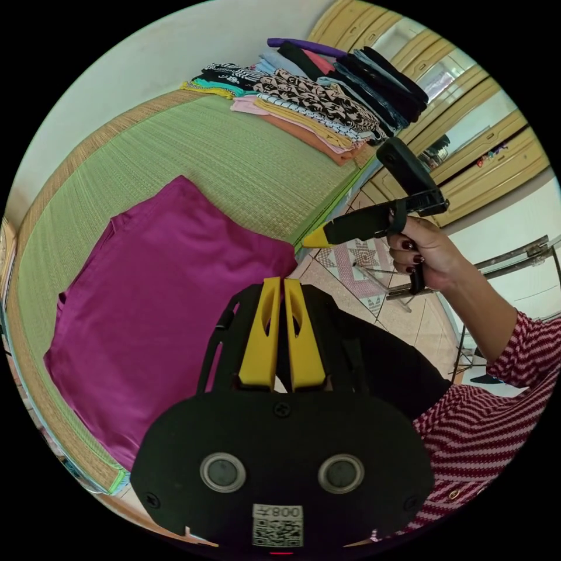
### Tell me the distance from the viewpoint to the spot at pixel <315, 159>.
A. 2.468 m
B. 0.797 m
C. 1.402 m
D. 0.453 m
D

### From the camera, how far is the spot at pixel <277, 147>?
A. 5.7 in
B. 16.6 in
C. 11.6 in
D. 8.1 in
B

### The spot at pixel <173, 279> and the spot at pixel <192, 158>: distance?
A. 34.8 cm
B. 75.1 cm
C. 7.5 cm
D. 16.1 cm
A

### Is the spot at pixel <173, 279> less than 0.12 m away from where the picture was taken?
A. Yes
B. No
B

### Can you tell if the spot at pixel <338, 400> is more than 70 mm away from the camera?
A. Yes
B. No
B

